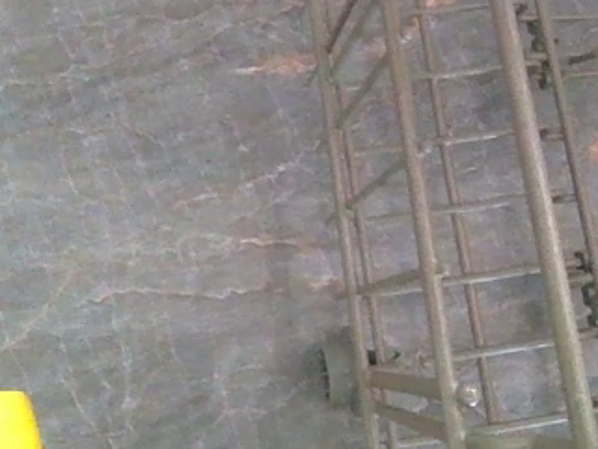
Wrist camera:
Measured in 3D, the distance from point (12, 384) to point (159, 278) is 0.067 m.
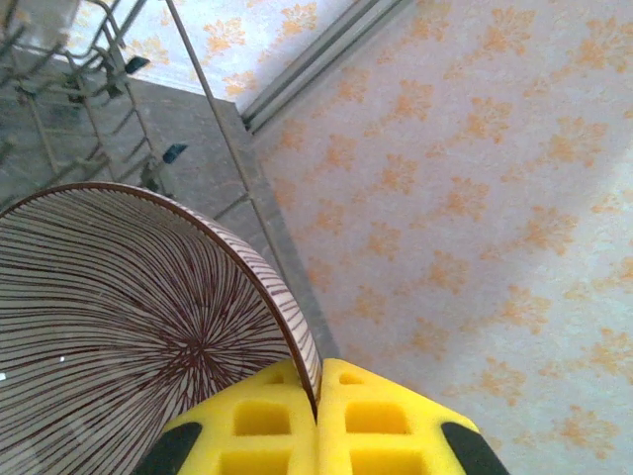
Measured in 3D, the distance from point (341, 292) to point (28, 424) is 0.479 m.
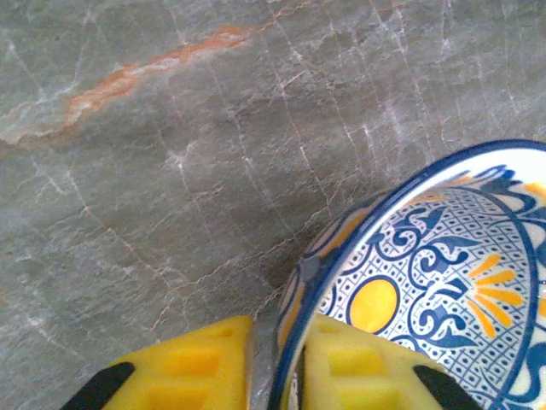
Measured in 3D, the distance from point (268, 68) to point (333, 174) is 0.042 m.
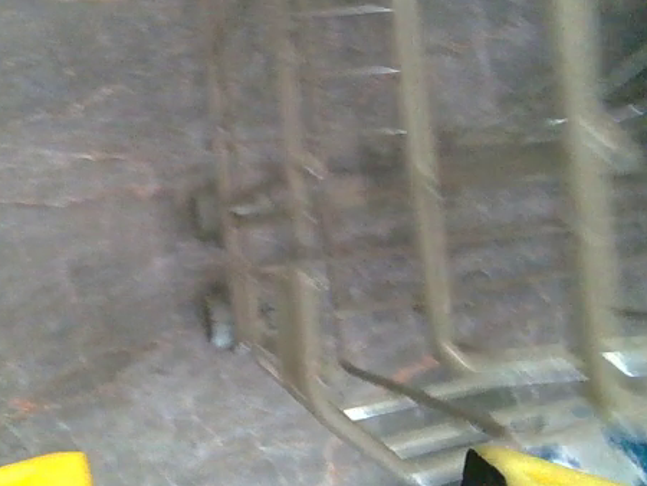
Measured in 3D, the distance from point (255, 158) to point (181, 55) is 0.065 m.
